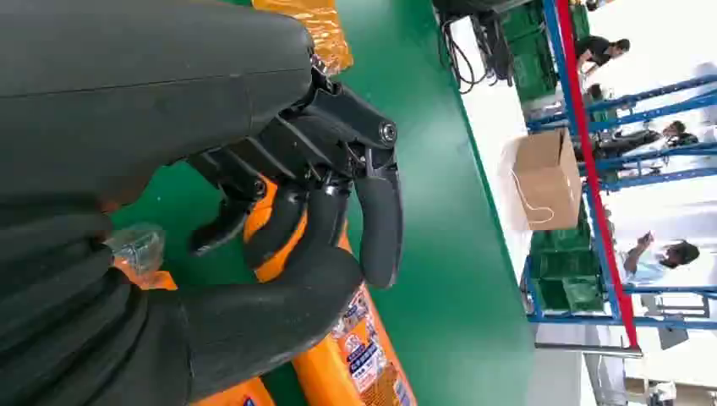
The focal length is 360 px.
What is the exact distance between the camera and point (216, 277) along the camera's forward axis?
26.1 centimetres

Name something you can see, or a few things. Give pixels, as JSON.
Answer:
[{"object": "orange bottle", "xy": [355, 356]}, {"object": "clear bottle cap", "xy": [136, 249]}]

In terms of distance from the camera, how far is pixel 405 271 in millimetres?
466

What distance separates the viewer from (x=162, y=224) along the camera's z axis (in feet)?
0.78

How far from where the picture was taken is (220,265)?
26.3 centimetres

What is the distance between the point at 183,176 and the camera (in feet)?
0.83

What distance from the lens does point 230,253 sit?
271mm
